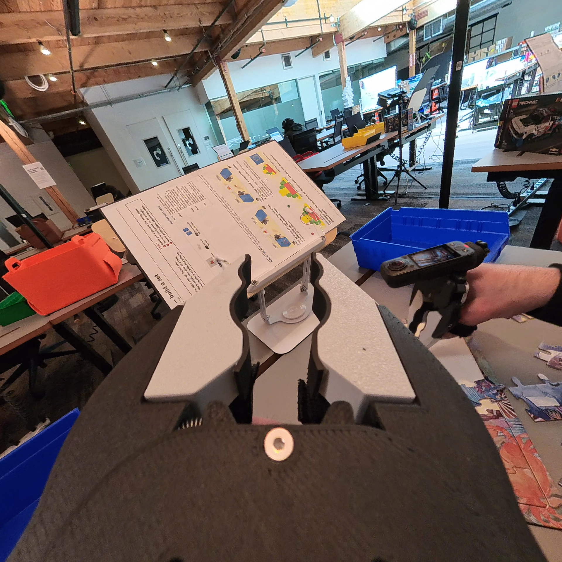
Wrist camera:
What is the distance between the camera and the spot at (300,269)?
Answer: The spot at (300,269) sits about 2302 mm away.
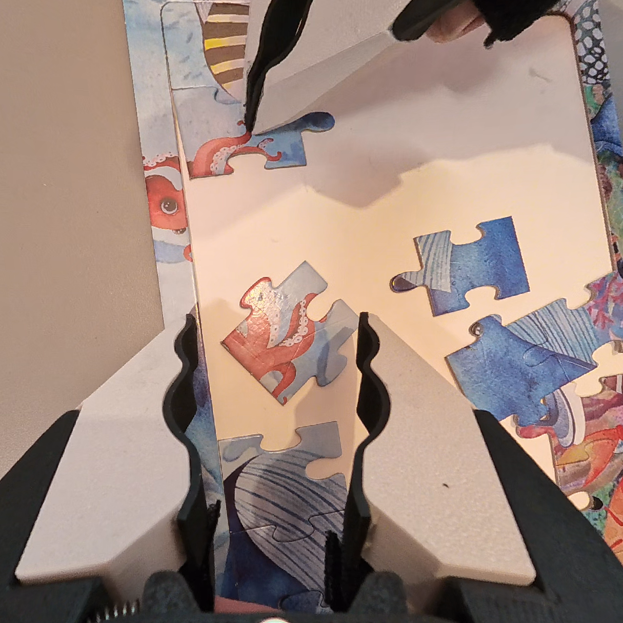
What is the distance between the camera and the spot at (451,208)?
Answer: The spot at (451,208) sits about 190 mm away.
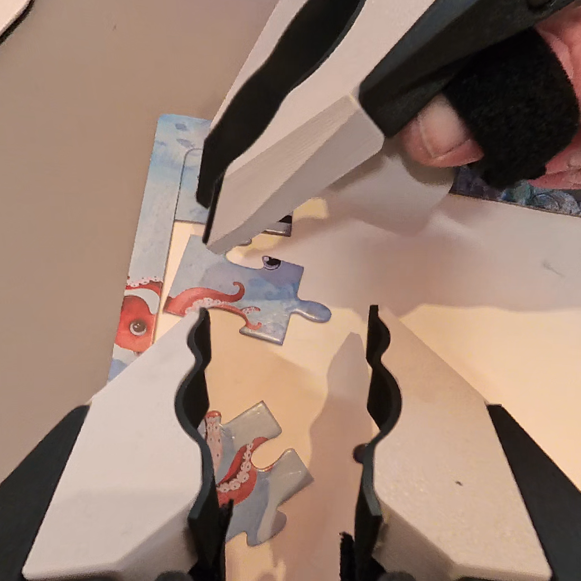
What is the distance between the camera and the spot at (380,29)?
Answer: The spot at (380,29) sits about 103 mm away.
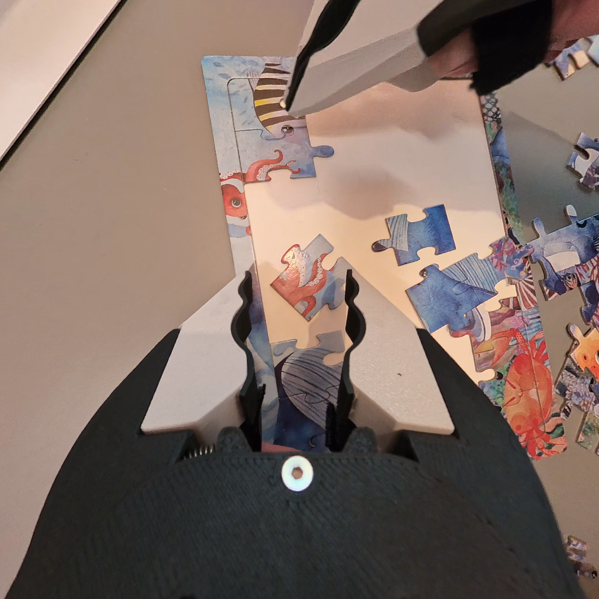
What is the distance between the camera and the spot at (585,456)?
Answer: The spot at (585,456) sits about 189 mm away.
